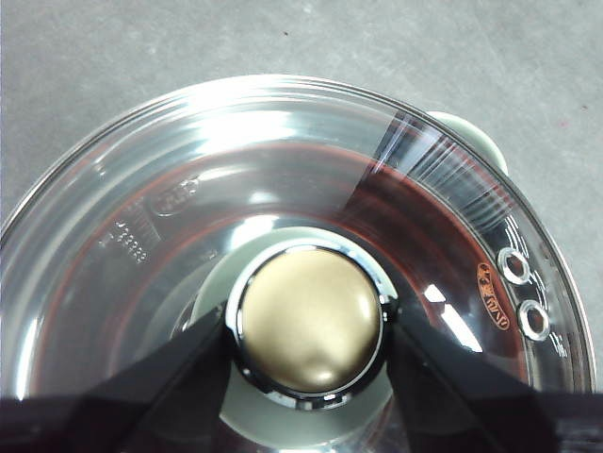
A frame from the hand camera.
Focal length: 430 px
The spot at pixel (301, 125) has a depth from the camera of 7.5 inches.
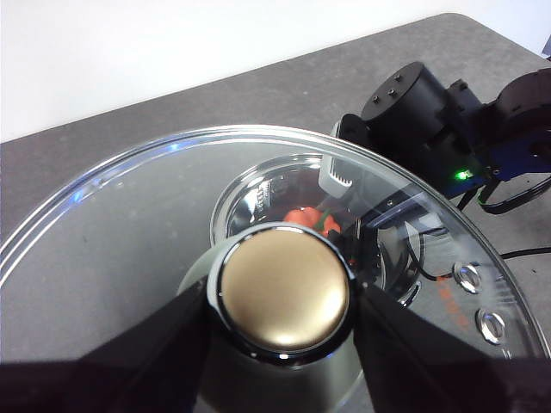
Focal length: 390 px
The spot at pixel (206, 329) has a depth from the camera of 4.5 inches.
